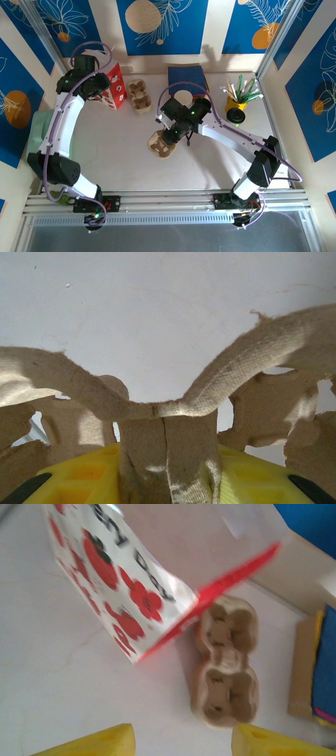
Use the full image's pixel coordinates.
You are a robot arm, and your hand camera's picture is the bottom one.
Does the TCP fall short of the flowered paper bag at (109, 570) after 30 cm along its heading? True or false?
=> false
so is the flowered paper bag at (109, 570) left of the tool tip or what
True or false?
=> true
